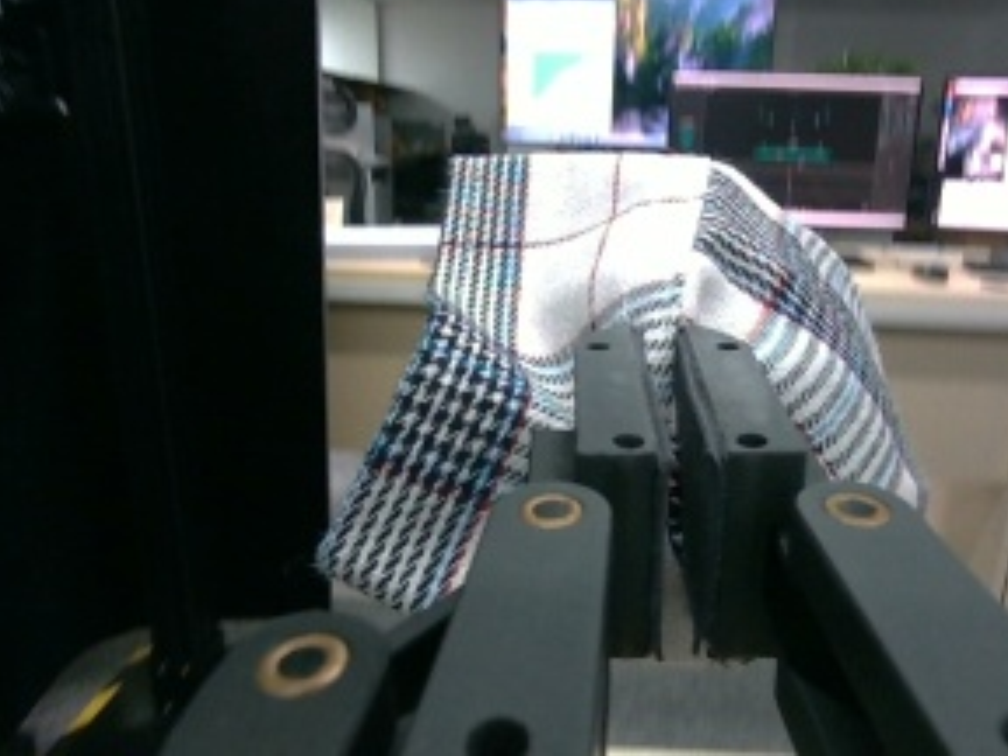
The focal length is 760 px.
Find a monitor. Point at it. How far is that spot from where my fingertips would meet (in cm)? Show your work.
Where the fingertips would meet: at (657, 387), depth ~ 11.4 cm
Monitor: at (813, 131), depth ~ 184.7 cm
Forward = object depth - fingertip depth = 184.7 - 11.4 = 173.3 cm
Right of the fingertips ~ 52.8 cm
Down from the fingertips ~ -51.0 cm
Straight-line distance = sqrt(forward**2 + right**2 + down**2) = sqrt(173.3**2 + 52.8**2 + (-51.0)**2) = 188.2 cm
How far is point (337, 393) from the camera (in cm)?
162.6
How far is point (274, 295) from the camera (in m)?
1.195
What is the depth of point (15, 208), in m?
1.019
